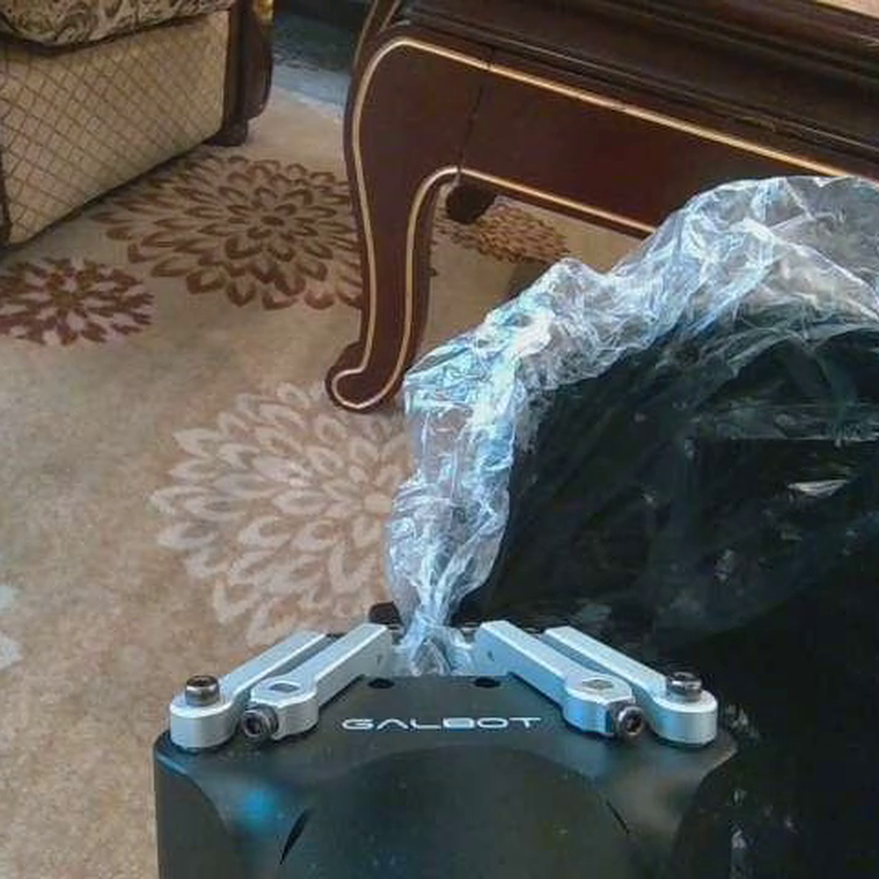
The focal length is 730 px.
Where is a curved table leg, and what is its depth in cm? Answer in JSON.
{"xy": [416, 90], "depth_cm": 66.8}
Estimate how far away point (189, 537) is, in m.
0.712
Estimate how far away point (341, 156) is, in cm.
158.5
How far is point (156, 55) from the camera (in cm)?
109.3
